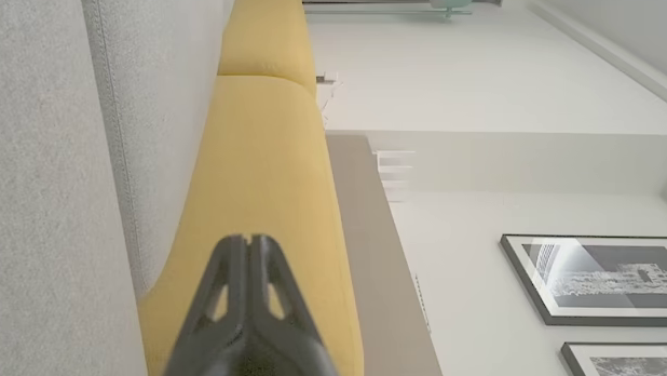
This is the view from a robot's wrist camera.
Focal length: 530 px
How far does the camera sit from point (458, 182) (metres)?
2.282 m

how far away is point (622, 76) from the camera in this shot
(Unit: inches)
111.6 in

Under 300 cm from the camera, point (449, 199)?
yes

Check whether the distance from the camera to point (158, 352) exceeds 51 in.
no

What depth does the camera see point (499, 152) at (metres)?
2.234 m

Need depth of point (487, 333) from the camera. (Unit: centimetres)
165.3 cm

